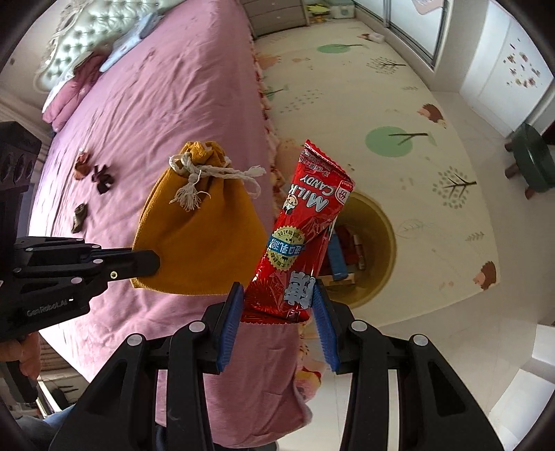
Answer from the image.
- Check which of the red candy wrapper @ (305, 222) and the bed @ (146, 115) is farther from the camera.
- the bed
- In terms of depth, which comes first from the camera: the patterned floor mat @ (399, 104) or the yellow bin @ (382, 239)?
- the yellow bin
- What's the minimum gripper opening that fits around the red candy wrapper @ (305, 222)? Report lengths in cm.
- ~3.0 cm
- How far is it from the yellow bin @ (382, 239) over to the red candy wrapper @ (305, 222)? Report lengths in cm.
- ~45.3 cm
